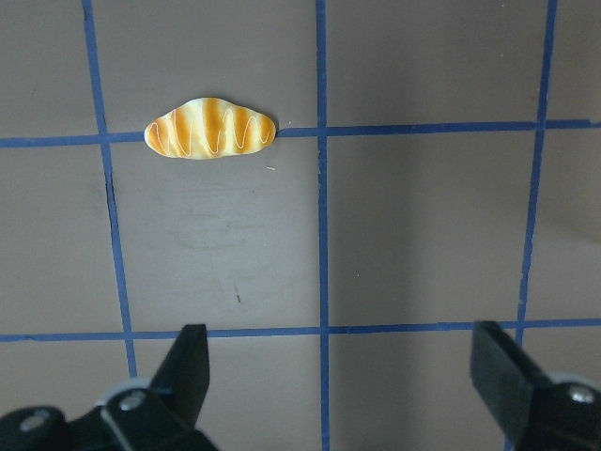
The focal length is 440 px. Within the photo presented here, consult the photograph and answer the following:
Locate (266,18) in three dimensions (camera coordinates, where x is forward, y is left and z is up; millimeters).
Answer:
(452, 43, 212)

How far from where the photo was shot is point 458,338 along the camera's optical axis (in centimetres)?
54.2

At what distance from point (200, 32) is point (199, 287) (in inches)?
11.18

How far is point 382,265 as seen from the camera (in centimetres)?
51.8

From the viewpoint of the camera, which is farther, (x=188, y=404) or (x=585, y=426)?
(x=188, y=404)

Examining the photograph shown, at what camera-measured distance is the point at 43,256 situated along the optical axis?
513 mm

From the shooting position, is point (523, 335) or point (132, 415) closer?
point (132, 415)

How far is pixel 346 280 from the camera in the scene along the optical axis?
523 mm

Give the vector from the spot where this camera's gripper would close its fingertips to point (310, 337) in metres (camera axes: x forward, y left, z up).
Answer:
(0.381, 0.009, -0.101)

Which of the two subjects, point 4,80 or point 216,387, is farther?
point 216,387

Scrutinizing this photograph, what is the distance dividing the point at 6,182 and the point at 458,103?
509 millimetres

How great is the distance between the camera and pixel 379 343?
543mm

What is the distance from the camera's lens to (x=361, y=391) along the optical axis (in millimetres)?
559

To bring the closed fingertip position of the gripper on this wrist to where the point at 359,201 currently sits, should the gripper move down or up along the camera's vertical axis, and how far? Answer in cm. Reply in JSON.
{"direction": "up", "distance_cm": 6.4}

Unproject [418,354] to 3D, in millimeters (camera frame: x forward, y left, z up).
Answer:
(547, -137, -163)

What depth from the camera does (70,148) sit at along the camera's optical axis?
483 millimetres

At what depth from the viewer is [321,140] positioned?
0.483m

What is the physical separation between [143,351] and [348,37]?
0.439m

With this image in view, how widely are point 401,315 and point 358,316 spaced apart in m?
0.052

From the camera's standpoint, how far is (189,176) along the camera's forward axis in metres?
0.491

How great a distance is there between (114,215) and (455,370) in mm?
454

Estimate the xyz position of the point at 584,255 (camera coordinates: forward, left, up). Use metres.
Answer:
(0.516, -0.325, -0.037)

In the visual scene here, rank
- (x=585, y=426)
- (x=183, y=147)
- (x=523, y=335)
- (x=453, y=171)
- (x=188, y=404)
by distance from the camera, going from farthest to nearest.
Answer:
(x=523, y=335) → (x=453, y=171) → (x=183, y=147) → (x=188, y=404) → (x=585, y=426)

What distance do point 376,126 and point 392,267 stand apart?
0.540 ft

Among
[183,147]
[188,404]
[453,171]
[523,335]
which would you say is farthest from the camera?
[523,335]

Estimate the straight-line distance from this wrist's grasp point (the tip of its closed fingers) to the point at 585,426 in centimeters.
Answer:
8.3

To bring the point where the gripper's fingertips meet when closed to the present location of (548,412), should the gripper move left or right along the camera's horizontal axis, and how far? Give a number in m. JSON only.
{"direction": "right", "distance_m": 0.041}
